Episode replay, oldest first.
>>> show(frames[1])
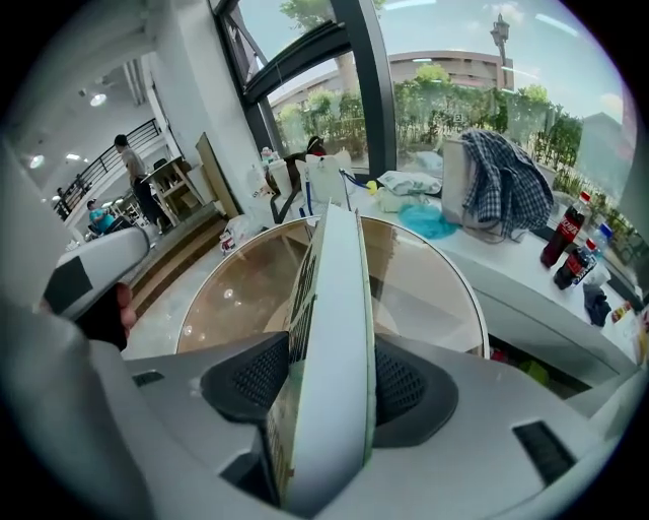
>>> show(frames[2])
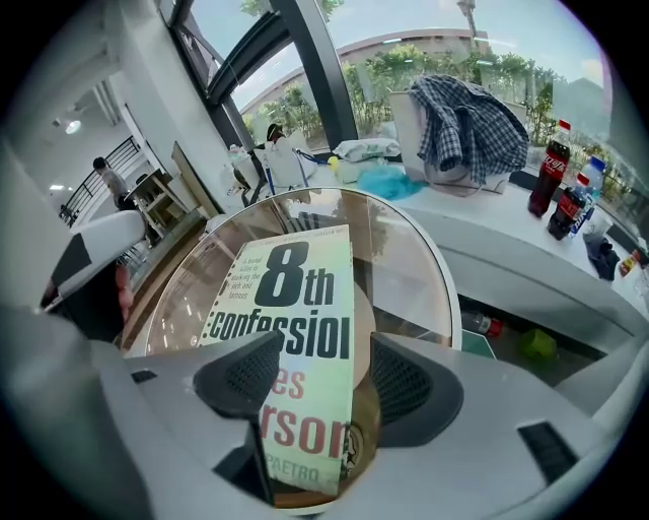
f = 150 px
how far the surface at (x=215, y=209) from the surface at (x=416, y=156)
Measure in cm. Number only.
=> 161.9
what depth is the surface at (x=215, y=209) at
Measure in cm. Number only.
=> 127.3
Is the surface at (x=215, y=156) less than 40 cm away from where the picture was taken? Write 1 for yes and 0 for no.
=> 0
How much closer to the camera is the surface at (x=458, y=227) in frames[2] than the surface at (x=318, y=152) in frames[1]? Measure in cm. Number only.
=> 34.3
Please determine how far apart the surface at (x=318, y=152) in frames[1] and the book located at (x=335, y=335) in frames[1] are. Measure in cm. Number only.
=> 74.1
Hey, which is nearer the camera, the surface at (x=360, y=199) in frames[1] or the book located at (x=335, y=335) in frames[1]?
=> book located at (x=335, y=335) in frames[1]
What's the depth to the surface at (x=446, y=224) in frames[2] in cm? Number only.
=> 28.2
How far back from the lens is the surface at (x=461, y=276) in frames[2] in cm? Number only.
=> 34.9
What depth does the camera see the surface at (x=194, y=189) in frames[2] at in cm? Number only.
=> 129.2
